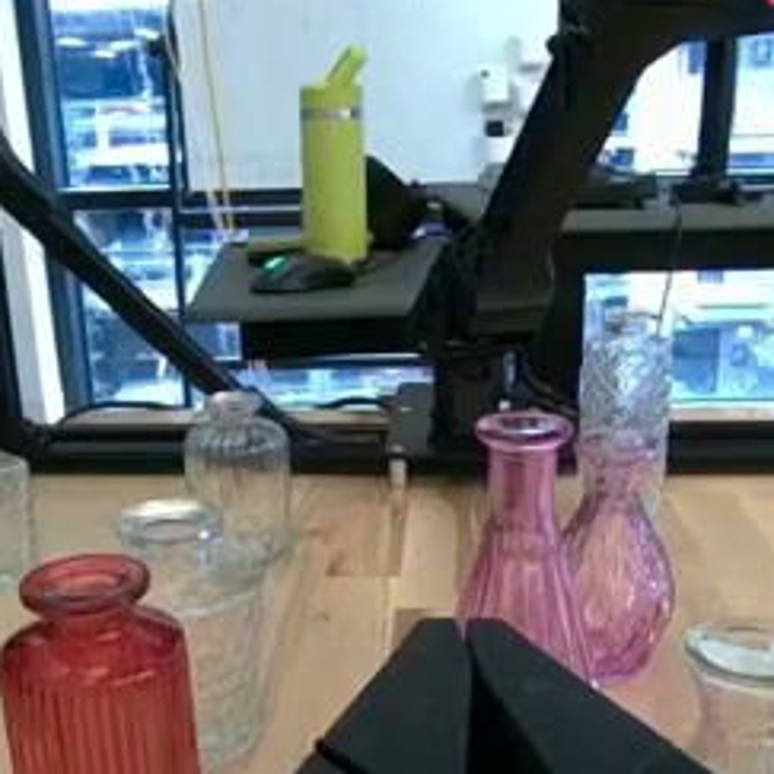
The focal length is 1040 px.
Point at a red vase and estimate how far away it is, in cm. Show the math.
Pixel: (90, 667)
Edge pixels: (8, 729), (188, 708)
Span in pixels = √((188 − 8)² + (729 − 708)²) = 181 px
Physical span ≈ 4.8 cm
Distance = focal length × physical span ÷ span in pixels = 1040 × 4.8 ÷ 181 = 27.6 cm
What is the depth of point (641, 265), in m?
1.12
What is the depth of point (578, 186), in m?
0.60
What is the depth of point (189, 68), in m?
3.27
